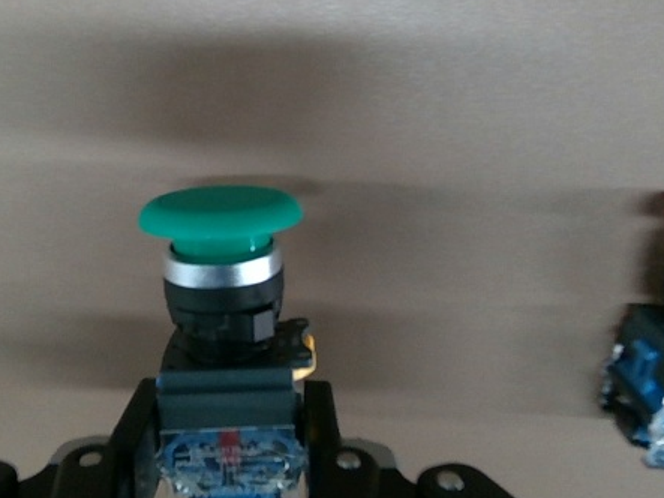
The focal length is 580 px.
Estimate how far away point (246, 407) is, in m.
0.141
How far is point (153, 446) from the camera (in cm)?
14.3
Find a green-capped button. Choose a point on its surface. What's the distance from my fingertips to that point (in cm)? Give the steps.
Where the fingertips would meet: pixel (238, 416), depth ≈ 16.4 cm
Green-capped button: pixel (218, 224), depth ≈ 13.8 cm
Forward = object depth - fingertip depth = 13.8 - 16.4 = -2.6 cm
Right of the fingertips ≈ -0.3 cm
Down from the fingertips ≈ -5.5 cm
Total distance = √(forward² + right² + down²) = √((-2.6)² + (-0.3)² + (-5.5)²) = 6.1 cm
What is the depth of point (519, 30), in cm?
16.4
